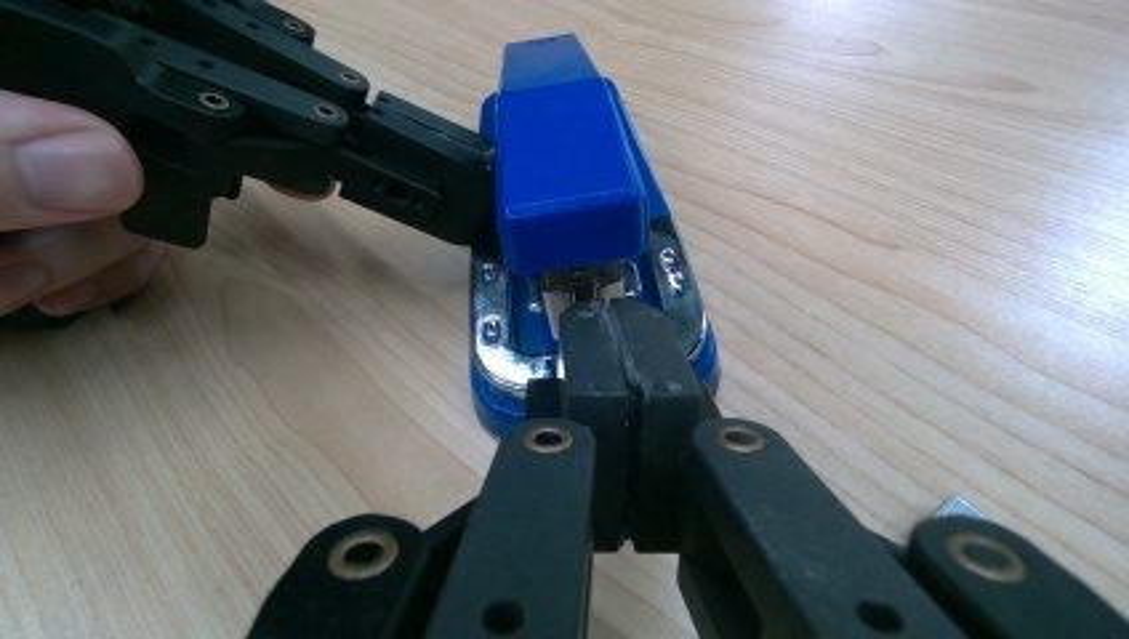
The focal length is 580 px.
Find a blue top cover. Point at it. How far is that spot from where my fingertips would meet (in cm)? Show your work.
Where the fingertips would meet: at (608, 352), depth: about 11.2 cm
Blue top cover: at (571, 193), depth: about 8.7 cm
Ahead = object depth - fingertip depth = 8.7 - 11.2 = -2.5 cm
Right of the fingertips: about -0.8 cm
Down from the fingertips: about -2.5 cm
Distance = sqrt(ahead^2 + right^2 + down^2) = sqrt((-2.5)^2 + (-0.8)^2 + (-2.5)^2) = 3.6 cm
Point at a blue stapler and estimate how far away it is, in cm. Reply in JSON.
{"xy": [587, 246], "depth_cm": 8.6}
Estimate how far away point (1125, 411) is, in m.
0.12
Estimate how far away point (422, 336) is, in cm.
15.5
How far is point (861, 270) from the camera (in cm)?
15.2
